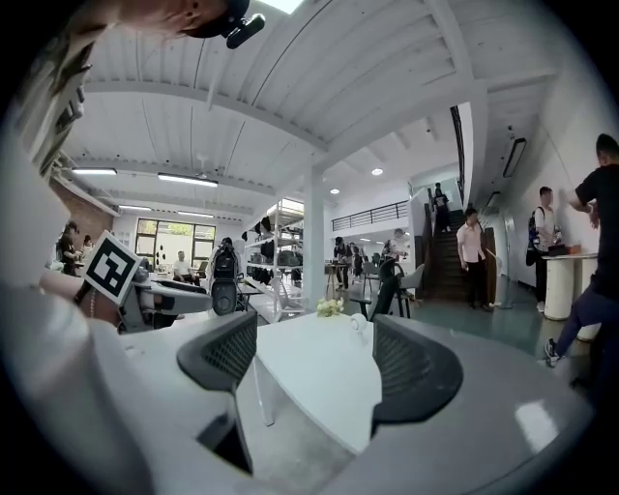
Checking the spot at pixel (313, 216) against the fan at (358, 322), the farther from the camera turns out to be the spot at pixel (313, 216).
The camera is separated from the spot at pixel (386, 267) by 3 feet.
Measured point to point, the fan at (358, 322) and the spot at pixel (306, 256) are 6 feet apart.
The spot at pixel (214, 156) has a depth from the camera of 7 feet.
